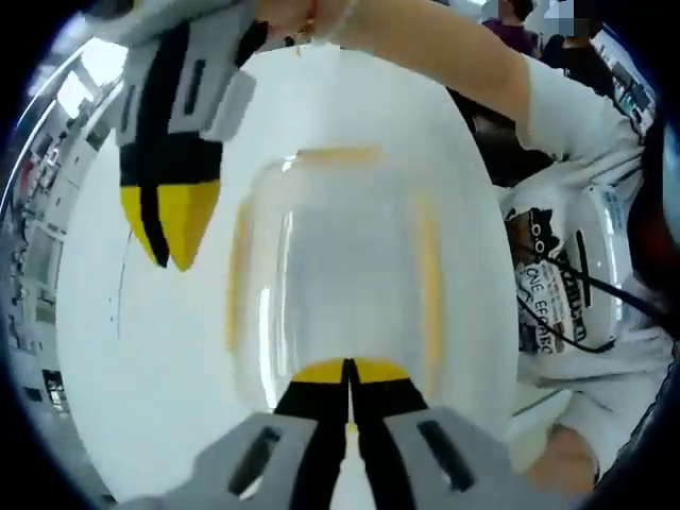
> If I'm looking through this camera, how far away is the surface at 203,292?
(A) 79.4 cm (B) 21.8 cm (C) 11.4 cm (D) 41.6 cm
(B) 21.8 cm
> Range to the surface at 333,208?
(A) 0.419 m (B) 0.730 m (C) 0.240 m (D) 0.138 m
(C) 0.240 m
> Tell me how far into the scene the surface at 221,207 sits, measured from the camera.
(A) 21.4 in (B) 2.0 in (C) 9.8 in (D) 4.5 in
(C) 9.8 in
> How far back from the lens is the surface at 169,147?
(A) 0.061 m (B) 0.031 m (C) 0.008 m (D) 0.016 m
(A) 0.061 m
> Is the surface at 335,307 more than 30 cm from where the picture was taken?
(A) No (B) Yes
(A) No
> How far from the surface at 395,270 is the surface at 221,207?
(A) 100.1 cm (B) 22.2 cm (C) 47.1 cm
(B) 22.2 cm
